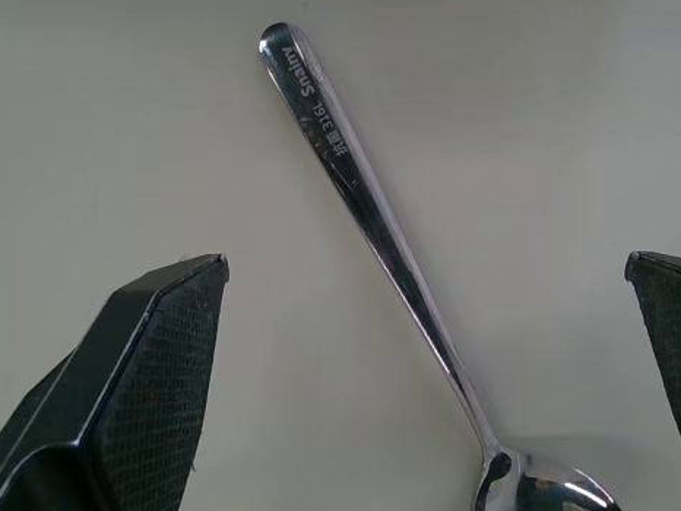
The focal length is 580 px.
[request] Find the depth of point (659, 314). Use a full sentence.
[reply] Measured from the camera, point (659, 314) is 9.3 centimeters away.
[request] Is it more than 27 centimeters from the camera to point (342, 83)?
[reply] No.
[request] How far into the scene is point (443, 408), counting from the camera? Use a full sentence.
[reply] Seen from the camera, point (443, 408) lies at a depth of 15.6 centimeters.
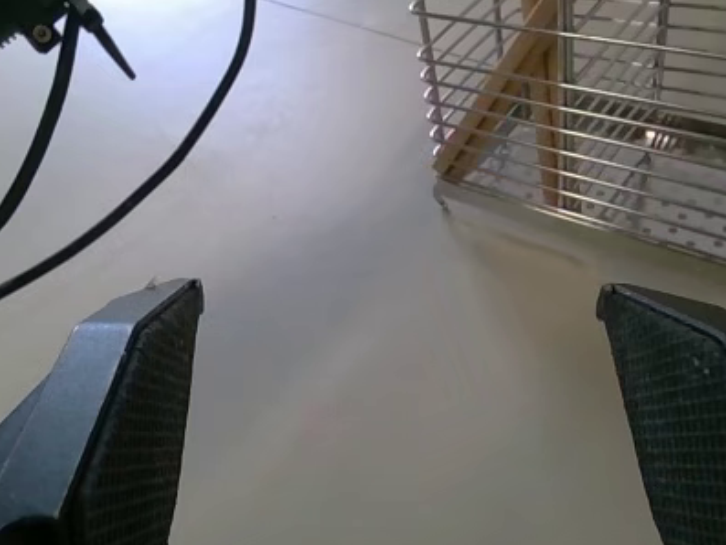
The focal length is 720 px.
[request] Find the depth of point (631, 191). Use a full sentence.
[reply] Measured from the camera, point (631, 191) is 31.0 centimeters away.
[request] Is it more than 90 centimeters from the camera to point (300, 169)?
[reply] No.
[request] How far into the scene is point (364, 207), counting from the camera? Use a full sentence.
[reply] Seen from the camera, point (364, 207) lies at a depth of 36.8 centimeters.
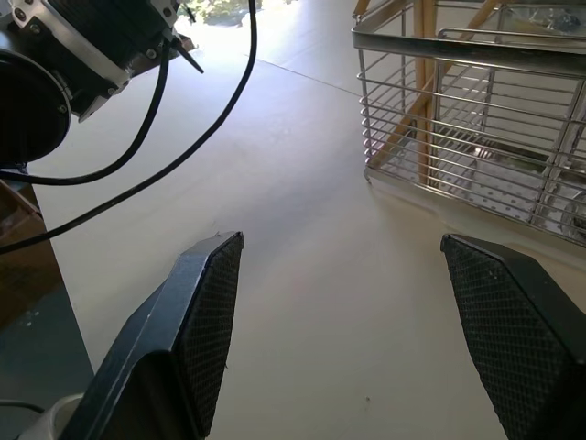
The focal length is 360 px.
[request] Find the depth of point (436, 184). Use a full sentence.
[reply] Measured from the camera, point (436, 184) is 31.6 centimeters away.
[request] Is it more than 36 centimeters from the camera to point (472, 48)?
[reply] No.
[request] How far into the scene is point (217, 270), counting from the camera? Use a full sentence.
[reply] Seen from the camera, point (217, 270) lies at a depth of 7.7 centimeters.
